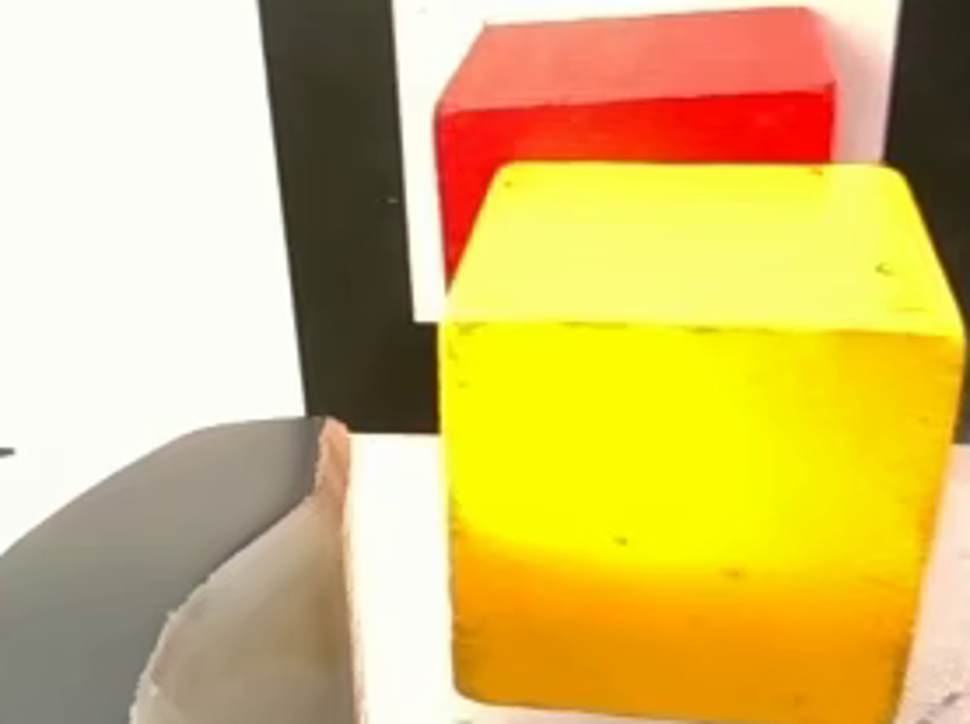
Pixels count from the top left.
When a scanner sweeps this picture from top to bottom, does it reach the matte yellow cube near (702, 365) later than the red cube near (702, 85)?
yes
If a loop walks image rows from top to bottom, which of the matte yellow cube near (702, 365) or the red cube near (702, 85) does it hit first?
the red cube
